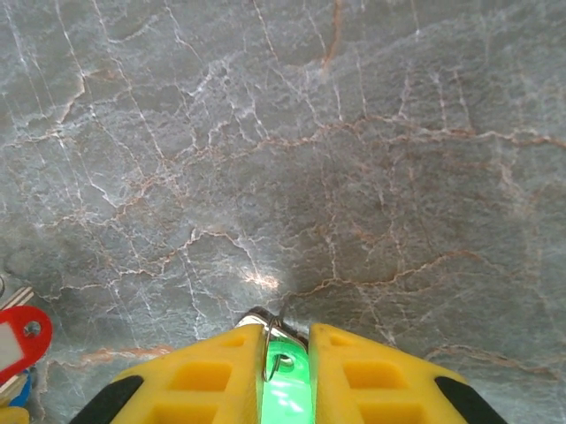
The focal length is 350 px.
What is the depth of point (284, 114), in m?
0.09
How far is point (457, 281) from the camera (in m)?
0.08
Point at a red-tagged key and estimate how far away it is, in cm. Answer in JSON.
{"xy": [26, 329], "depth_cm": 12.6}
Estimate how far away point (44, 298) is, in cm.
14.1
